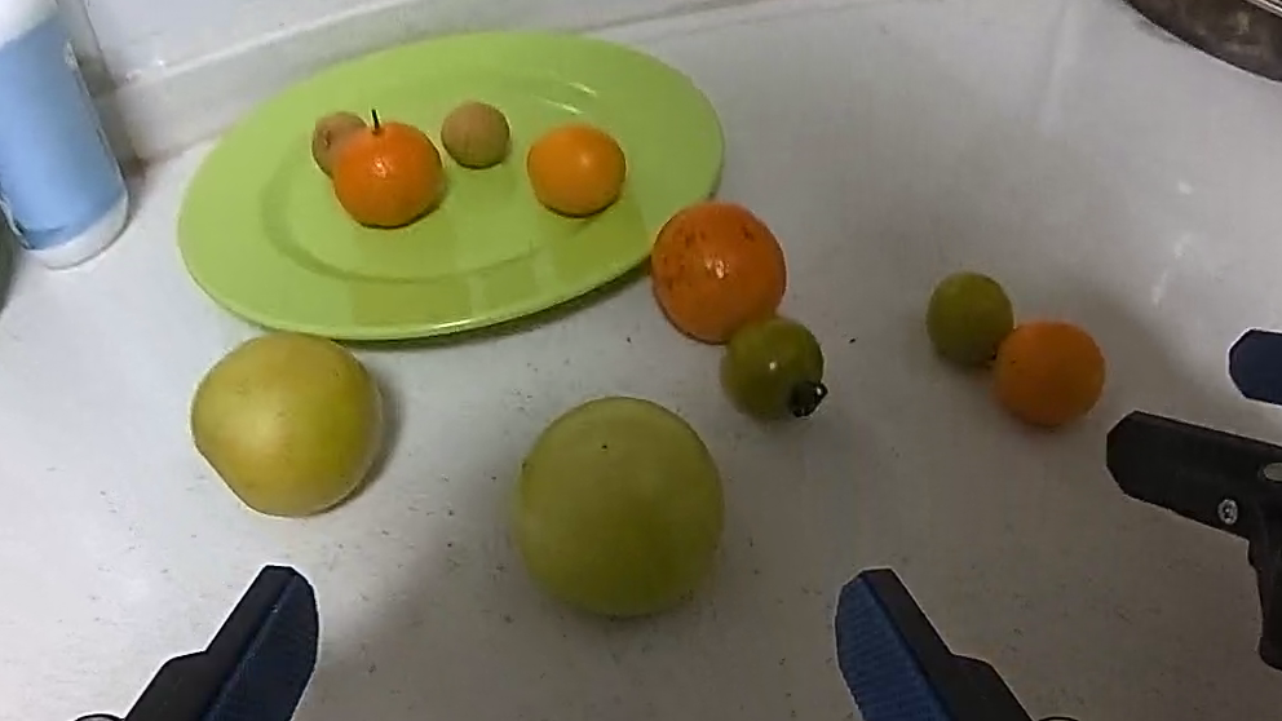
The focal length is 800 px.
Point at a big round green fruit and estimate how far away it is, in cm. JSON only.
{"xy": [617, 501], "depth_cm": 16.2}
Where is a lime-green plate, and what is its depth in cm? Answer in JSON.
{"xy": [264, 233], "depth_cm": 28.9}
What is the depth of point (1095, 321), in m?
0.243
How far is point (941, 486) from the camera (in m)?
0.203
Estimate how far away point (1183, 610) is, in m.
0.164
